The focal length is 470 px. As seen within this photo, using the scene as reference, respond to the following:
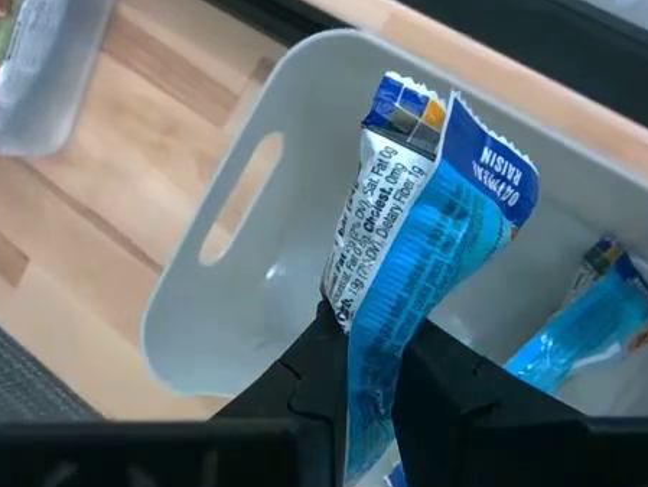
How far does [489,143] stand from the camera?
0.082 m

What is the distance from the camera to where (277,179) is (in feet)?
0.625

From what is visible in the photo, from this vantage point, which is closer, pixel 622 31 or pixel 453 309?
pixel 453 309

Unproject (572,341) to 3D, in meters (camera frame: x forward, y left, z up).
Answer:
(0.168, -0.090, -0.036)

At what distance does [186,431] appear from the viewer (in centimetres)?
3.4

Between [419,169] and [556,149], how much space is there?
0.077 metres

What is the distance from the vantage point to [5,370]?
301mm

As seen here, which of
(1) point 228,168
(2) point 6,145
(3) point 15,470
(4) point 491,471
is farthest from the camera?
(2) point 6,145

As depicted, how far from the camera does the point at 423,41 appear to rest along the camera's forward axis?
0.213 meters

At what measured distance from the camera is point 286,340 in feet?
0.775

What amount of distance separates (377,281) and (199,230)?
0.102m

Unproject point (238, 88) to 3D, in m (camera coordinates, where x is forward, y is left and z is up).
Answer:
(0.246, 0.045, 0.081)

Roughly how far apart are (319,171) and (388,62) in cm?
7.8

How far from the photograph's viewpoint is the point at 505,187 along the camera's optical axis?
0.268ft

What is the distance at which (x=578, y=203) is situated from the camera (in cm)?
17.9

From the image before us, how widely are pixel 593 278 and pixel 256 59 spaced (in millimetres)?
188

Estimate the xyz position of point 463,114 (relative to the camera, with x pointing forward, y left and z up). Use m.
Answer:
(0.081, -0.024, 0.022)

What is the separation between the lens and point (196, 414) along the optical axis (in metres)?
0.258

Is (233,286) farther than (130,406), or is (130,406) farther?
(130,406)

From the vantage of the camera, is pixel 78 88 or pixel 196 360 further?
pixel 78 88

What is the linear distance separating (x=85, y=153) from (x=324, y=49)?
0.627 ft

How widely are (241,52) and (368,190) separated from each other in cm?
19.2

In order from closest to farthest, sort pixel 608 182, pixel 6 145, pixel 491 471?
pixel 491 471, pixel 608 182, pixel 6 145
